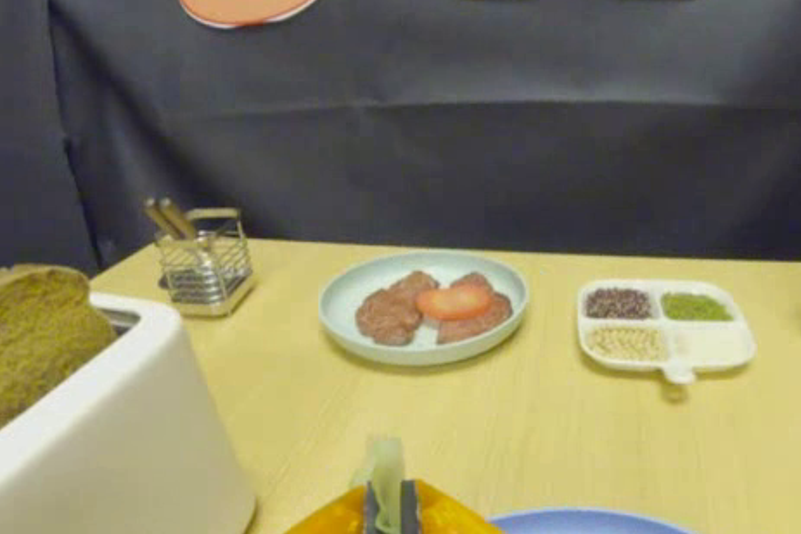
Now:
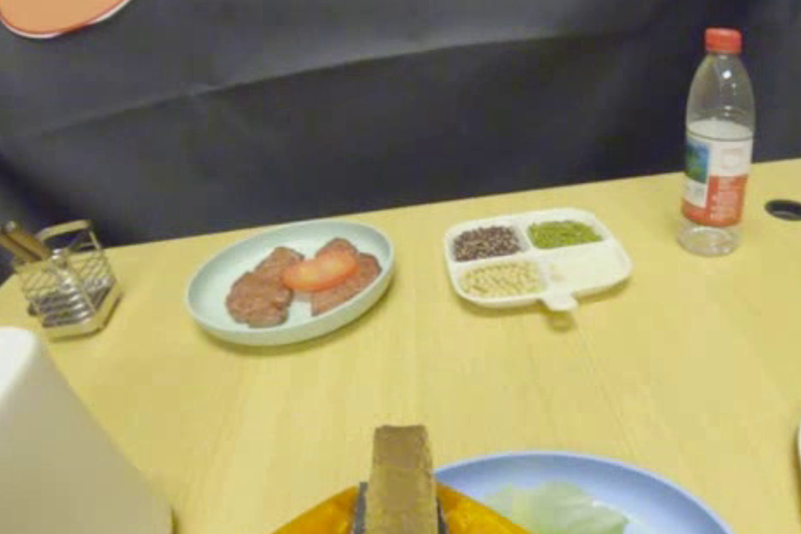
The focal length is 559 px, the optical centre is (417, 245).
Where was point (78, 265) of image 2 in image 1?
[220, 250]
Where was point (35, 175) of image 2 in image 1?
[193, 157]
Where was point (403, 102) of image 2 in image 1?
[566, 148]
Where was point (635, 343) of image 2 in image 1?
[739, 423]
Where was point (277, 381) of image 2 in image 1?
[390, 399]
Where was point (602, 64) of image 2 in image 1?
[762, 137]
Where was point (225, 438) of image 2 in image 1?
[326, 444]
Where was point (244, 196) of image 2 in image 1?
[393, 214]
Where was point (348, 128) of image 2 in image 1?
[508, 165]
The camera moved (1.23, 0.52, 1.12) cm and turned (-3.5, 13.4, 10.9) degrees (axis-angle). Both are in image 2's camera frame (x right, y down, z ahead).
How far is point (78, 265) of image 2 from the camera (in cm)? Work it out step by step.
Same point in image 1: (220, 250)
Lens distortion: too large to triangulate
Estimated depth: about 47.5 cm
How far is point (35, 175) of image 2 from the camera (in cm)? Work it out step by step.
Same point in image 1: (193, 157)
Lens distortion: too large to triangulate
Estimated depth: about 70.8 cm
